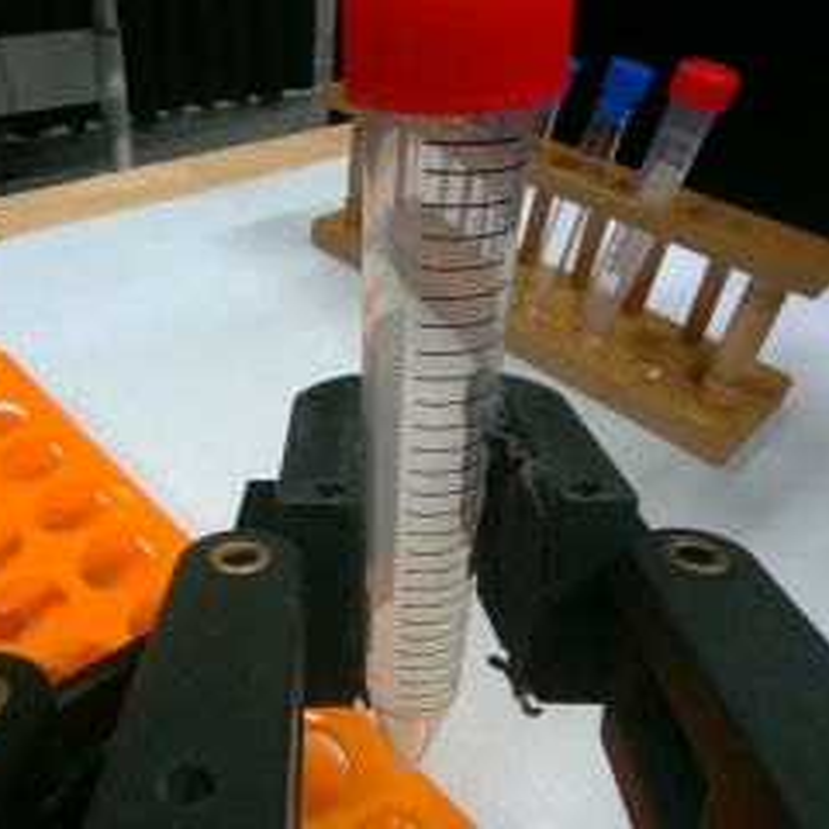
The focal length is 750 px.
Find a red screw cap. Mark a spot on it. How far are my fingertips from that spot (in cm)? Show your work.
Where the fingertips would meet: pixel (416, 465), depth ≈ 11.4 cm
Red screw cap: pixel (440, 56), depth ≈ 6.2 cm
Forward = object depth - fingertip depth = 6.2 - 11.4 = -5.2 cm
Right of the fingertips ≈ -0.2 cm
Down from the fingertips ≈ -3.7 cm
Distance = √(forward² + right² + down²) = √((-5.2)² + (-0.2)² + (-3.7)²) = 6.4 cm
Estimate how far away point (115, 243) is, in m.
0.399
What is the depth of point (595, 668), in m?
0.081
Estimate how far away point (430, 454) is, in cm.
8.6
